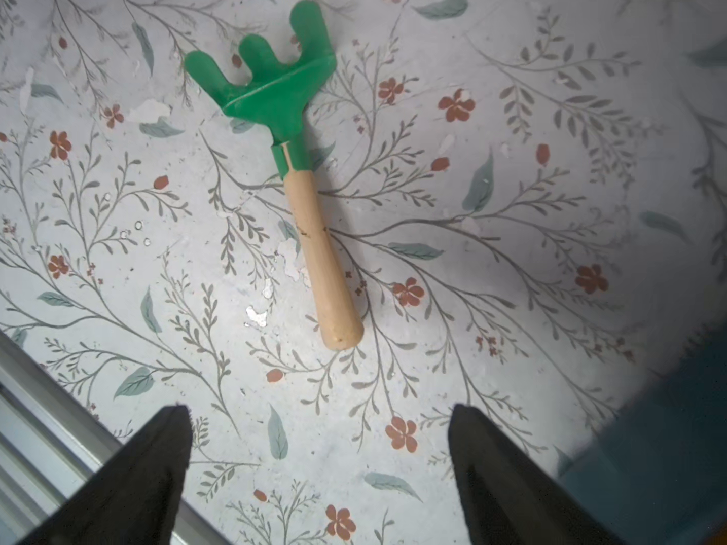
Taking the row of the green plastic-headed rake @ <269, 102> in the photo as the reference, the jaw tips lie below it.
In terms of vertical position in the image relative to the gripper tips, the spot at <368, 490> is further down.
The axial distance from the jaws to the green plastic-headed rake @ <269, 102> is 13.9 centimetres.
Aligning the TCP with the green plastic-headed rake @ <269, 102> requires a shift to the left.
